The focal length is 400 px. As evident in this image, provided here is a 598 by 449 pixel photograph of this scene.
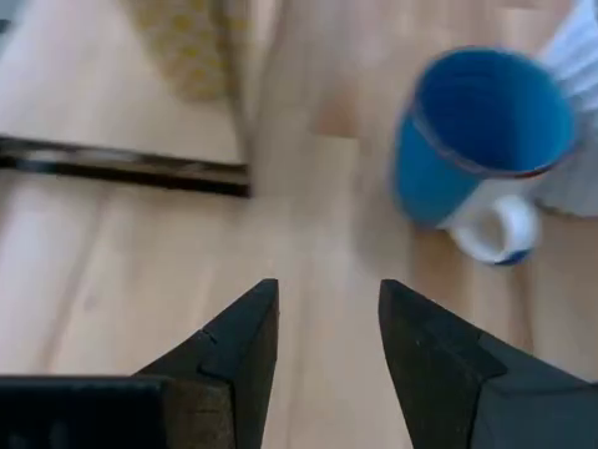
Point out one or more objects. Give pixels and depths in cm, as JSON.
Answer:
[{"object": "blue mug", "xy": [476, 139], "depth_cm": 27.4}]

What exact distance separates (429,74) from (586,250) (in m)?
0.184

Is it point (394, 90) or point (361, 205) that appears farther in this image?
point (394, 90)

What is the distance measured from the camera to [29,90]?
279 millimetres

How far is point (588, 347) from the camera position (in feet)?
0.867

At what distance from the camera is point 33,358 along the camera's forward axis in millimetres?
252

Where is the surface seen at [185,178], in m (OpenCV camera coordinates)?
(-0.087, -0.035, 0.307)

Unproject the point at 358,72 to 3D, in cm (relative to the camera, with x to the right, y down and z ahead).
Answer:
(5.2, -13.3, 35.5)

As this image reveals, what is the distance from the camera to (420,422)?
0.080m

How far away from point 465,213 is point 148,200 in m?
0.219

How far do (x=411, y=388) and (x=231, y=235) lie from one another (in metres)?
0.220

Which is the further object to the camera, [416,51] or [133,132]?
[416,51]

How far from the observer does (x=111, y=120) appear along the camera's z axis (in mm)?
272

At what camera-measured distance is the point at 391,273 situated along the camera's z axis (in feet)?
0.924

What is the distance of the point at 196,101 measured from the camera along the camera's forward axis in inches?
11.07

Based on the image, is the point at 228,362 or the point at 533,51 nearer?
the point at 228,362

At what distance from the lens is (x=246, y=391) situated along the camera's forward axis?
0.065 meters

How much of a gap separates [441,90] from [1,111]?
290mm
